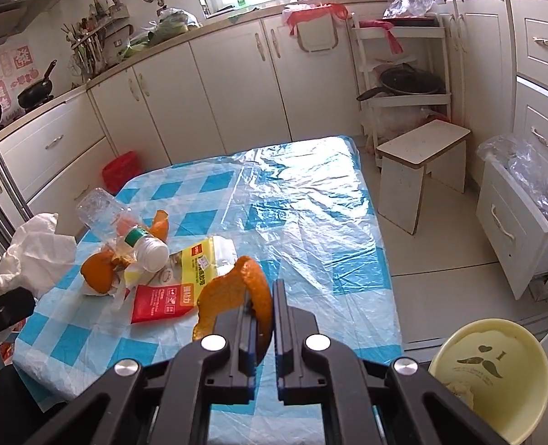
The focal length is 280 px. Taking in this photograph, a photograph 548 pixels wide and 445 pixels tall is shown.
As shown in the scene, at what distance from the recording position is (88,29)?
1.35m

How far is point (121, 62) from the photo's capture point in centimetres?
117.5

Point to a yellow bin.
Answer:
(495, 388)

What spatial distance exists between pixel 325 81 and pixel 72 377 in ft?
4.37

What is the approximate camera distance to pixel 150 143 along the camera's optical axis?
1492 millimetres

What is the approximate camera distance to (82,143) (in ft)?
4.24

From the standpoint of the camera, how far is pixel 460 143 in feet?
2.60

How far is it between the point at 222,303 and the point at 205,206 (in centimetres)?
32.2

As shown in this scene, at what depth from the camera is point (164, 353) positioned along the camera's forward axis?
231 mm

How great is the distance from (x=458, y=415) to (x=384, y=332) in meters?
0.16

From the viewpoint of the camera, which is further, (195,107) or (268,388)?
(195,107)

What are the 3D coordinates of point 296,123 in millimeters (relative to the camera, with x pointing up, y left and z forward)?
(488, -114, 1317)

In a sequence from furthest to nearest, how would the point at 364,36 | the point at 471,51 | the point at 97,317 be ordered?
the point at 364,36 → the point at 471,51 → the point at 97,317

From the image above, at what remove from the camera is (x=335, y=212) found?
0.34 meters

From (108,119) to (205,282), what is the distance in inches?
63.44

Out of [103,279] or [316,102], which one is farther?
[316,102]

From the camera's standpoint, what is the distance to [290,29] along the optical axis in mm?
1019

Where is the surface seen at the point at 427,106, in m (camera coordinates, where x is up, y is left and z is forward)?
(0.468, -0.627, 0.942)
